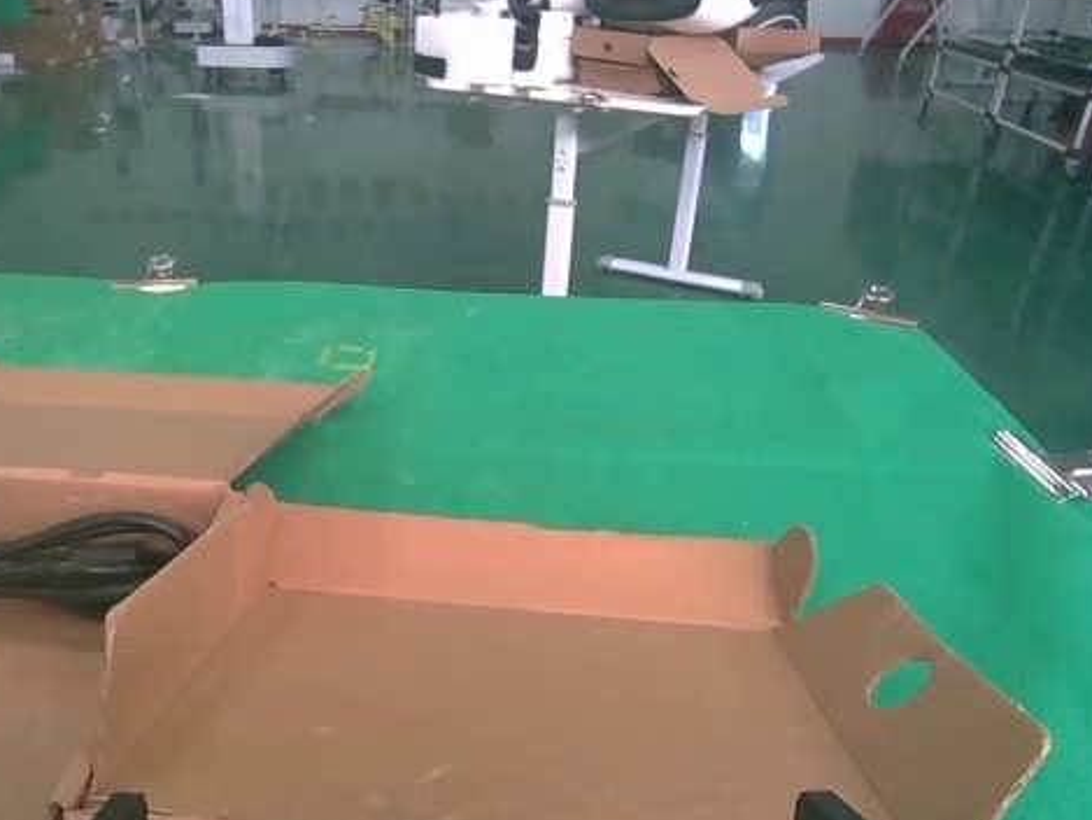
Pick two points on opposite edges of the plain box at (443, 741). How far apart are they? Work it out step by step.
Real span ≈ 25.9 cm
Edges: (106, 715), (1021, 786)
Span in pixels = √((1021 − 106)² + (786 − 715)²) = 918 px
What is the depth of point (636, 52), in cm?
167.3
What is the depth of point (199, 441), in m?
0.501
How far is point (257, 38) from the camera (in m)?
4.894
